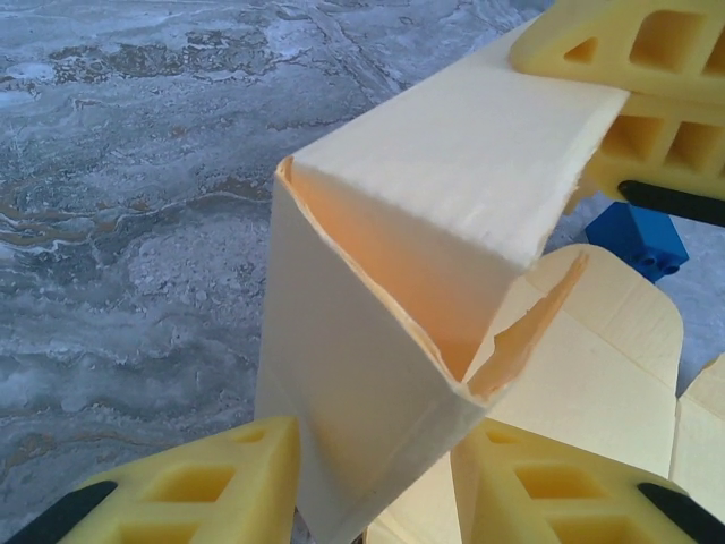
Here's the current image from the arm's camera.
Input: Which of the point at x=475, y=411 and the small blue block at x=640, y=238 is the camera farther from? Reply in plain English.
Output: The small blue block at x=640, y=238 sits farther back.
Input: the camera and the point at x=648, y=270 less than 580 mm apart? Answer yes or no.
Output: Yes
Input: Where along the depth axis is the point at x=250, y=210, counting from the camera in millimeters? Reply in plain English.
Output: About 192 mm.
